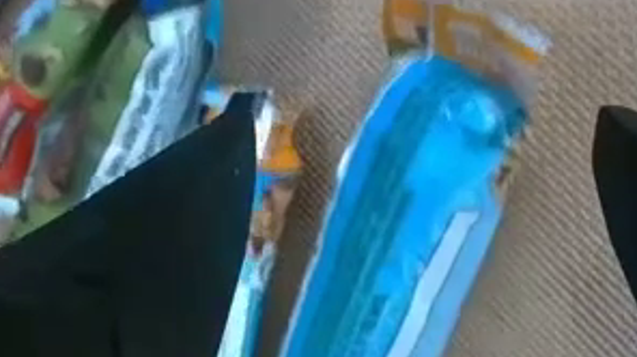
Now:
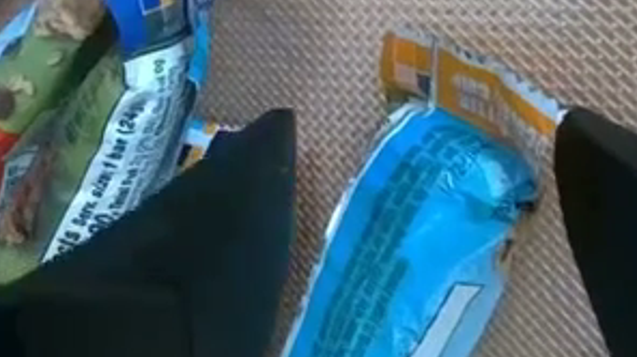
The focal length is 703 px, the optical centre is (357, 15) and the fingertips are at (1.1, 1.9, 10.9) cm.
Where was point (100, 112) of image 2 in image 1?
[127, 71]
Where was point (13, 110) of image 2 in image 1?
[45, 77]
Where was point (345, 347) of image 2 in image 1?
[359, 273]
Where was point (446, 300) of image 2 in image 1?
[448, 226]
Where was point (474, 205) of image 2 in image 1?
[471, 136]
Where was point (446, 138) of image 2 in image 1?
[444, 79]
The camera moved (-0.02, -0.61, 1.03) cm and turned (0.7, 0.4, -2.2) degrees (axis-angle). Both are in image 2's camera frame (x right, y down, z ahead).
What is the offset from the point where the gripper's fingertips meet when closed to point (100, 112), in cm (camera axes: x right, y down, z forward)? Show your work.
Match in image 1: (127, 71)
Lens distortion: small
Corrected for the turn = (127, 71) rotated by (-0.7, -0.4, 2.2) degrees = (119, 71)
Disparity in y = 71 − 112 = -41 px
Pixels from centre = 71 − 15 = 56 px
Depth = (focal length × move down − pixels from centre × move ahead) ÷ disparity = (703 × (-0.61) − 56 × 1.03) ÷ (-41) = (-428.83 − 57.68) ÷ (-41) = -486.51 ÷ (-41) = 11.9 cm
Right of the camera = (x − centre x) × depth ÷ focal length = (100 − 357) × 11.9 ÷ 703 = -4.4 cm
Down from the camera = (y − centre y) × depth ÷ focal length = (112 − 15) × 11.9 ÷ 703 = 1.6 cm
Offset = (right, down, depth) − fingertips = (-4.4, 1.6, 11.9) − (1.1, 1.9, 10.9) = (-5.5, -0.3, 1.0) cm
Between the fingers? no
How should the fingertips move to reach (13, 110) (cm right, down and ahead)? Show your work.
Match in image 1: (45, 77)
Lens distortion: small
Corrected for the turn = (45, 77) rotated by (-0.7, -0.4, 2.2) degrees = (36, 74)
Disparity in y = 74 − 110 = -36 px
Pixels from centre = 74 − 15 = 59 px
Depth = (focal length × move down − pixels from centre × move ahead) ÷ disparity = (703 × (-0.61) − 59 × 1.03) ÷ (-36) = (-428.83 − 60.77) ÷ (-36) = -489.6 ÷ (-36) = 13.6 cm
Right of the camera = (x − centre x) × depth ÷ focal length = (13 − 357) × 13.6 ÷ 703 = -6.7 cm
Down from the camera = (y − centre y) × depth ÷ focal length = (110 − 15) × 13.6 ÷ 703 = 1.8 cm
Offset = (right, down, depth) − fingertips = (-6.7, 1.8, 13.6) − (1.1, 1.9, 10.9) = (-7.8, -0.1, 2.7) cm
Between the fingers? no
